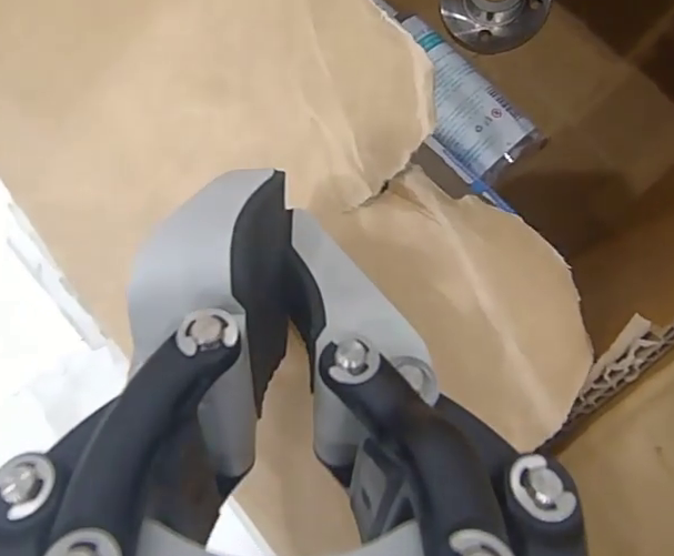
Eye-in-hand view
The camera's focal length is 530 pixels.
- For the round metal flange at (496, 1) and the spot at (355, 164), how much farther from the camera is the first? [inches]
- approx. 5.4 inches
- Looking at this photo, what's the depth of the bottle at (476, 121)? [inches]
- approx. 9.9 inches
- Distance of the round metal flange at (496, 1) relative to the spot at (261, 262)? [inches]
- approx. 9.4 inches
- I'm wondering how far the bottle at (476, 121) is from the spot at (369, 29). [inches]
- approx. 5.1 inches
